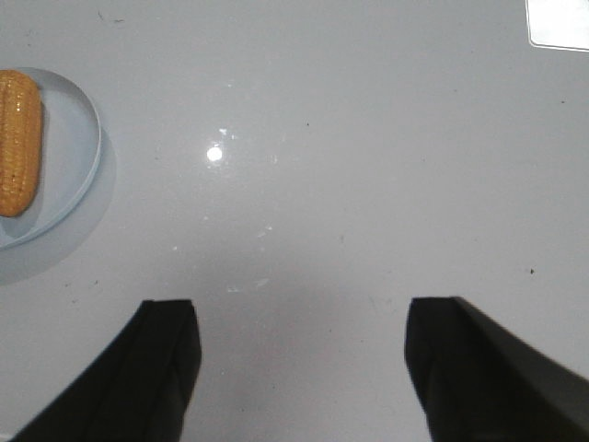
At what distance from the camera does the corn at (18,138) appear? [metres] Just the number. 0.378
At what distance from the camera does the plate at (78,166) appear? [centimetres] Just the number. 40.5
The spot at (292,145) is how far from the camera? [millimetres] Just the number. 412
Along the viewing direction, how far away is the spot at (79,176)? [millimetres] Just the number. 400
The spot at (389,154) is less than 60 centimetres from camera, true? yes
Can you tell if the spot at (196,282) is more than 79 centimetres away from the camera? no
